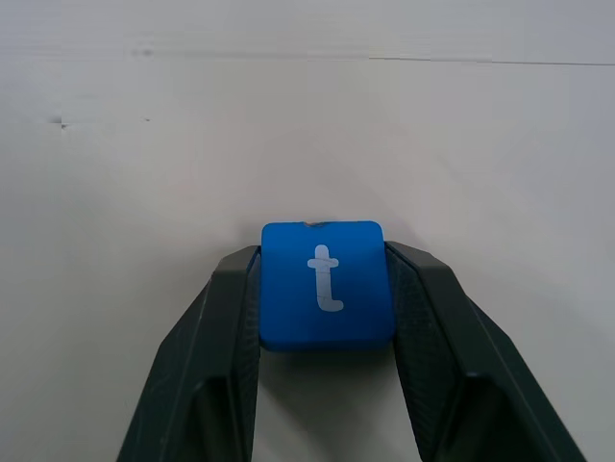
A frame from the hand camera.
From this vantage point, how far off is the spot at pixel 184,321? ~0.068 metres
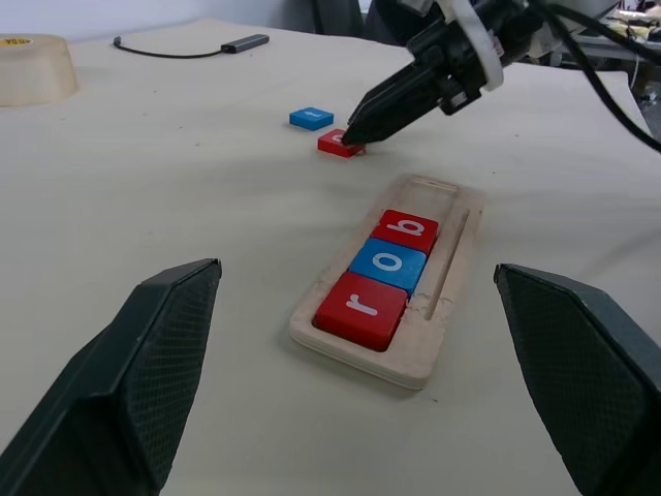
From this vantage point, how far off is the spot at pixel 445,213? ~0.269 metres
